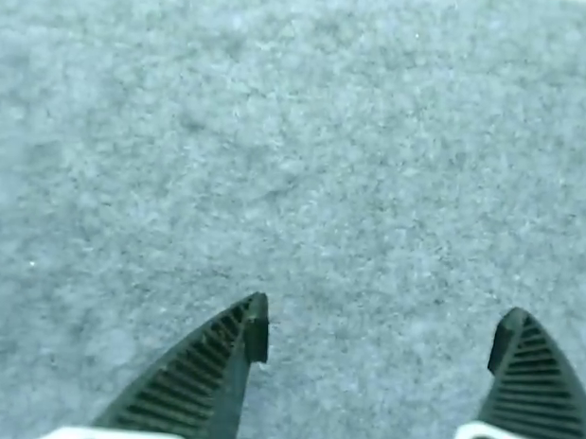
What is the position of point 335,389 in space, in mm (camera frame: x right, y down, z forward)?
(14, 56, 140)

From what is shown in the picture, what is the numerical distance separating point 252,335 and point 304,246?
0.148 ft

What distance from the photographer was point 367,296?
148 mm

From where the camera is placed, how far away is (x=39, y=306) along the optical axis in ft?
0.45

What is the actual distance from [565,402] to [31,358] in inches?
5.63

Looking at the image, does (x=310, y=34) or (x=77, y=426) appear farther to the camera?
(x=310, y=34)

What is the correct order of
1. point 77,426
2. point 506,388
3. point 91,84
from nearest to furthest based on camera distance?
point 506,388
point 77,426
point 91,84

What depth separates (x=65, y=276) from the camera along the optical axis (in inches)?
5.48

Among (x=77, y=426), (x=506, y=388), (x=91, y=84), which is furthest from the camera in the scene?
(x=91, y=84)

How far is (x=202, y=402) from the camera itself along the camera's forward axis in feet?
0.28

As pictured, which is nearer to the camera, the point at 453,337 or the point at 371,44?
the point at 453,337

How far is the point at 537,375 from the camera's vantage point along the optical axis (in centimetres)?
8.7

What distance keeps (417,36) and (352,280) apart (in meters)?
0.10

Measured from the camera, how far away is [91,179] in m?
0.15

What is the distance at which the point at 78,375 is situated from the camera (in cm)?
13.4

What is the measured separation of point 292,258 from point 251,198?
26 millimetres

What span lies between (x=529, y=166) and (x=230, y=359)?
0.14 m

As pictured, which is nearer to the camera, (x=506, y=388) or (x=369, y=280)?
(x=506, y=388)

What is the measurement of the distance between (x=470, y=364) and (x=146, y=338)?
4.30 inches

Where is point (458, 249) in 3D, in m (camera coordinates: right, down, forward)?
(0.060, 0.011, 0.155)

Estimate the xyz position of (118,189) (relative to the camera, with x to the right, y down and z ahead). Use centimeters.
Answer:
(-5.9, -1.0, 14.6)

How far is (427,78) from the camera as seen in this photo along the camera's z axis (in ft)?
0.55

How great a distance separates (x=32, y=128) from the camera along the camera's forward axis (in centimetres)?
14.8
